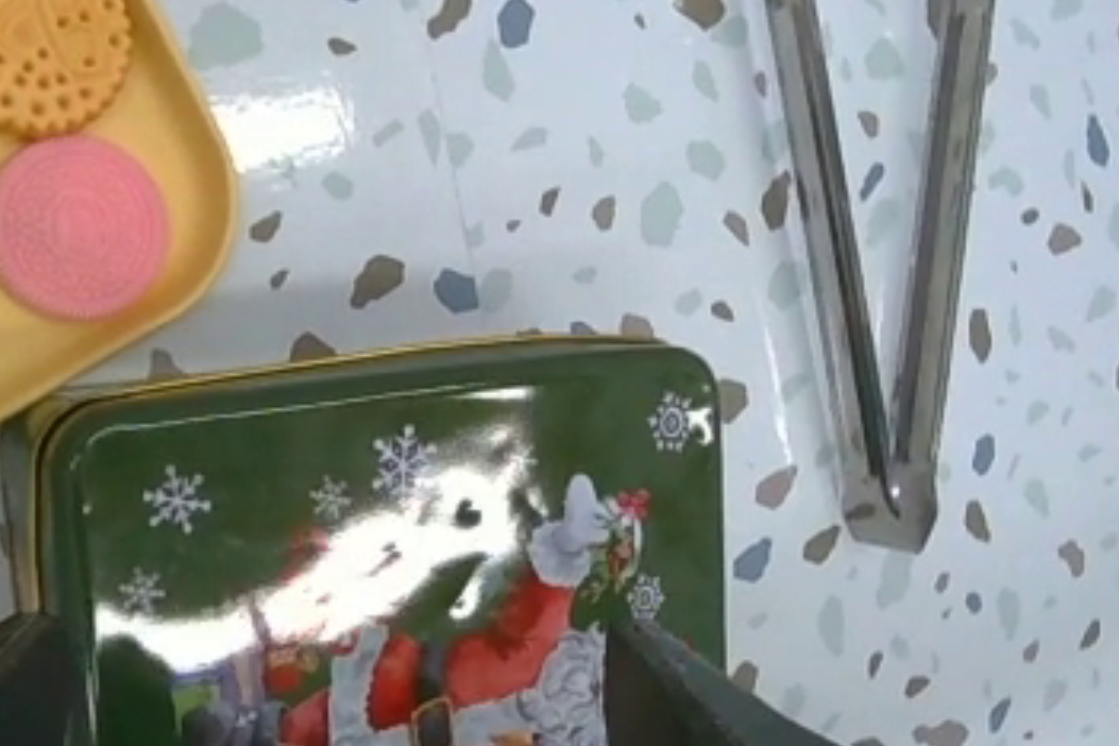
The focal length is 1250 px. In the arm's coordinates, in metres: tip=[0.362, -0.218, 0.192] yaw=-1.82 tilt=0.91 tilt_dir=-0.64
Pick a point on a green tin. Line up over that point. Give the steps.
Green tin: at (339, 581)
Spot straight below the gripper: (100, 539)
Gap right in the picture ≈ 0.052 m
Gap up in the picture ≈ -0.011 m
Picture right, in the arm's axes = (cos(yaw), sin(yaw)) = (cos(-1.82), sin(-1.82)) = (-0.247, -0.969)
Picture up, in the arm's axes = (-sin(yaw), cos(yaw)) = (0.969, -0.247)
Move = gap right × picture right + gap up × picture up = 0.052 × (-0.247, -0.969) + (-0.011) × (0.969, -0.247) = (-0.024, -0.048) m
Goal = tip + move = (0.362, -0.218) + (-0.024, -0.048) = (0.338, -0.266) m
Distance to move = √((-0.024)² + (-0.048)²) = 0.054 m
Lined up already (within 0.02 m)? 0.054 ≥ 0.02, so no
